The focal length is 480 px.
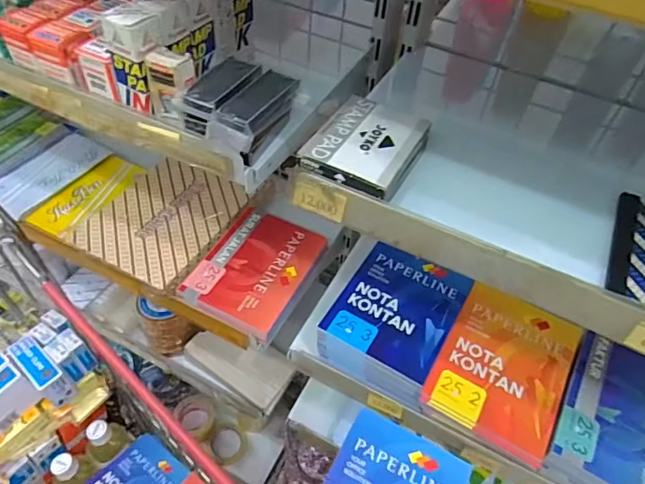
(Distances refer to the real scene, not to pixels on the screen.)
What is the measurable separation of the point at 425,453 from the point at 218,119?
1.139 ft

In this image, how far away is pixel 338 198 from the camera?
0.431 metres

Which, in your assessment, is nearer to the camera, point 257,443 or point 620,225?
point 620,225

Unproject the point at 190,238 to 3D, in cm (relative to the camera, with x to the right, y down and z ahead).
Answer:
(-22.1, -0.6, 79.9)

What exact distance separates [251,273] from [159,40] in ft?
1.305

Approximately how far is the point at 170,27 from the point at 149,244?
1.360 ft

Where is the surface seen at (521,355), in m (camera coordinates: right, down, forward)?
(0.275, 0.158, 0.658)

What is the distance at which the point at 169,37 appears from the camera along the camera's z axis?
454mm

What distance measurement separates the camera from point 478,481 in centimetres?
86.3

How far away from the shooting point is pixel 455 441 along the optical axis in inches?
25.31

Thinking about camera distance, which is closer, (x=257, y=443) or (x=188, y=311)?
(x=188, y=311)

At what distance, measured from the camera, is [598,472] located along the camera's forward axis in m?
0.559

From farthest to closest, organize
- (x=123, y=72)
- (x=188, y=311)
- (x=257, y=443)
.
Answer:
1. (x=257, y=443)
2. (x=188, y=311)
3. (x=123, y=72)

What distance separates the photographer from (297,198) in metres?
0.453

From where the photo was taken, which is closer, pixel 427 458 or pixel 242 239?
pixel 427 458

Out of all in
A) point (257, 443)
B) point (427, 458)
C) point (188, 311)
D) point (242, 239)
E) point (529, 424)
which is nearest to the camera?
point (427, 458)

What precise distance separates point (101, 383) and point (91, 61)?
0.489 metres

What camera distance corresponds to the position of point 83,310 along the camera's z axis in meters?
1.037

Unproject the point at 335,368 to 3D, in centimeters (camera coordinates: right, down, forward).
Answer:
(1.9, 18.4, 69.2)

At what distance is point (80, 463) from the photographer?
2.467 feet

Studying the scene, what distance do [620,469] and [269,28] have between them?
78.0cm

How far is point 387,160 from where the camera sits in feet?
1.428

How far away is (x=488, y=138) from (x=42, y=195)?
0.776 m
